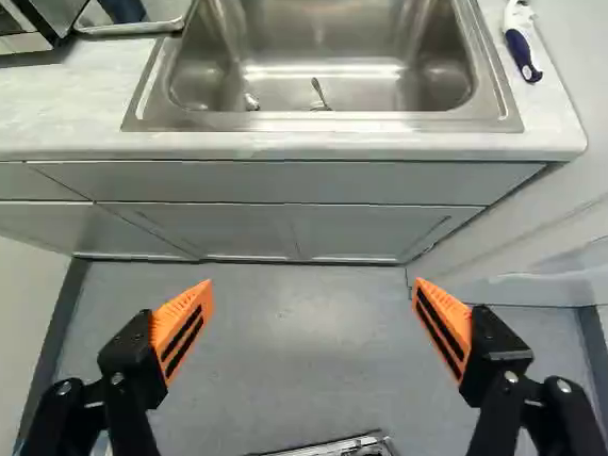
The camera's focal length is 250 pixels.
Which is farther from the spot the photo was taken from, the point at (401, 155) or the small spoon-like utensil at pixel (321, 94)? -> The small spoon-like utensil at pixel (321, 94).
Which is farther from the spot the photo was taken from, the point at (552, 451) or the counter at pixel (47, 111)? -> The counter at pixel (47, 111).
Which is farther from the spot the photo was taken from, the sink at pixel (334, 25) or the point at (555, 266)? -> The sink at pixel (334, 25).
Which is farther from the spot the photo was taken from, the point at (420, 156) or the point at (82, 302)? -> The point at (82, 302).
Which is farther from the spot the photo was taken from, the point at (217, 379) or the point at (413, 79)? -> The point at (217, 379).
